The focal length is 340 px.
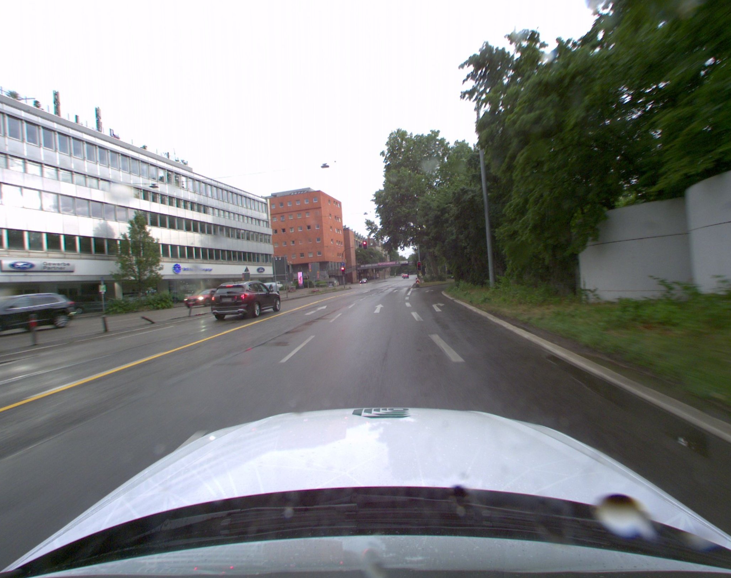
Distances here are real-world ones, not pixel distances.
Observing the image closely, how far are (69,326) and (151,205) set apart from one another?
2695 cm

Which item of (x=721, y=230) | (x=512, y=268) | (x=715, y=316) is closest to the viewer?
(x=715, y=316)

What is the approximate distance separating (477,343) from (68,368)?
27.6 ft

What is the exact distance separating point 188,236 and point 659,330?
156 feet

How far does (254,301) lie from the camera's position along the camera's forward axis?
15.5 meters

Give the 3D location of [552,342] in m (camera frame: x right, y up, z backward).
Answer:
(3.90, -1.09, -7.07)

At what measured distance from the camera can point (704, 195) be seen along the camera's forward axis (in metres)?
7.23

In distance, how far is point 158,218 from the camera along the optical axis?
40257mm

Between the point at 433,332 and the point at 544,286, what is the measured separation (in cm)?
745

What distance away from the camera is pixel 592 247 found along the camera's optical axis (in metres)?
11.3

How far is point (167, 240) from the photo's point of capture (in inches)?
1621

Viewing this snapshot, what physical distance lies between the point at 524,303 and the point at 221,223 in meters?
46.6

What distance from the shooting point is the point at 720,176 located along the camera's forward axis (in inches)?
266

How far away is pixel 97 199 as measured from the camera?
111ft

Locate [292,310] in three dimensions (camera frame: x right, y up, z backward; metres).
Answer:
(-3.90, -1.10, -18.62)

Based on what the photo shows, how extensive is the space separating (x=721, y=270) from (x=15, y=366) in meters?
14.9

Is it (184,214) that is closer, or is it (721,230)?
(721,230)

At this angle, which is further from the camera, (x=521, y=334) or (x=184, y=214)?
(x=184, y=214)

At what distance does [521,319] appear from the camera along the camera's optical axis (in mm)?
10194

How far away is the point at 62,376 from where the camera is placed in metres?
6.27

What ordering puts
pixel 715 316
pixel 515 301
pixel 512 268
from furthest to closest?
pixel 512 268, pixel 515 301, pixel 715 316

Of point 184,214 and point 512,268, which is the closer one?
point 512,268

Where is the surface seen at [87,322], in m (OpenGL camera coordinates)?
(-14.93, -1.78, -19.09)
